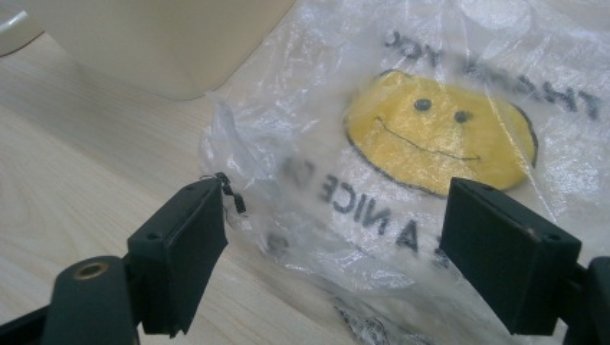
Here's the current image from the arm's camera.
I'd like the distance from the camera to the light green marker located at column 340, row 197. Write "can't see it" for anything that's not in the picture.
can't see it
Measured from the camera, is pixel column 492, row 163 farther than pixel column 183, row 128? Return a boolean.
False
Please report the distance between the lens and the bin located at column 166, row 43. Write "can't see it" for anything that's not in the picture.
Close to 6 in.
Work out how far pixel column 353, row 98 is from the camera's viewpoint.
That's 7 in.
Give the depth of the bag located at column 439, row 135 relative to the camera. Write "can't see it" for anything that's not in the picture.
The depth is 6 in.
